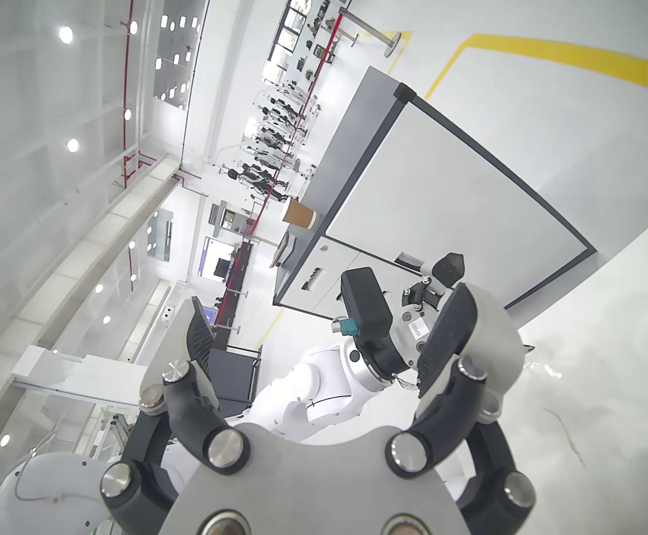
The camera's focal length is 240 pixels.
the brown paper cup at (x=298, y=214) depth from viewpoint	0.689 meters
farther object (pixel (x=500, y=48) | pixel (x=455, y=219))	pixel (x=500, y=48)
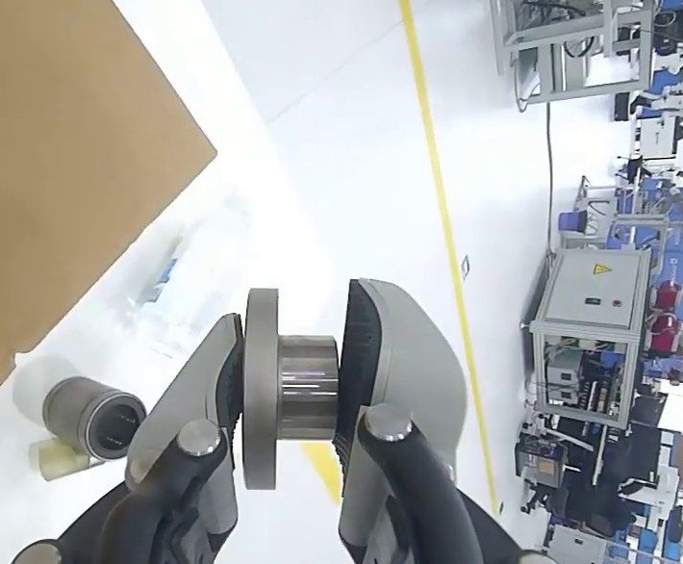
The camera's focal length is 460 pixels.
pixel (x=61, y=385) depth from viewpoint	0.338 meters
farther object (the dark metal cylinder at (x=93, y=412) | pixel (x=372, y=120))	pixel (x=372, y=120)
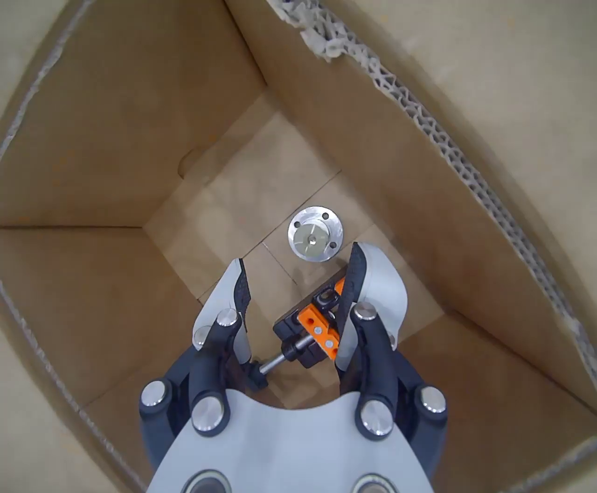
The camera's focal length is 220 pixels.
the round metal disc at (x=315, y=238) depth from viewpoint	0.226 meters
